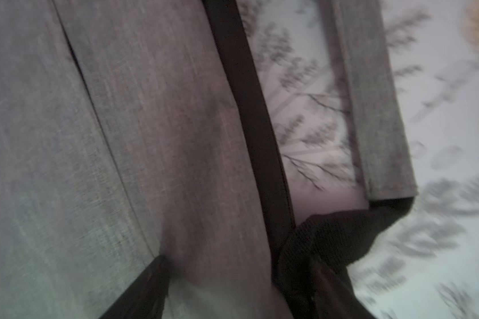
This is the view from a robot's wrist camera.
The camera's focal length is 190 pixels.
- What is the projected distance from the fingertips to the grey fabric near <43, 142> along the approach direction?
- Close to 2.9 centimetres.
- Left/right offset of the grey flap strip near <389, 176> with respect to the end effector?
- For the grey flap strip: 6.9 centimetres right.
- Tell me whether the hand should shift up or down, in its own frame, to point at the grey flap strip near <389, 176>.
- The gripper should go up.
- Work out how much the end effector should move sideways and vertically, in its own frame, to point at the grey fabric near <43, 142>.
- Move the gripper 10.0 centimetres left and 5.1 centimetres up.
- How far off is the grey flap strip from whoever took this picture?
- About 8.7 centimetres from the camera.
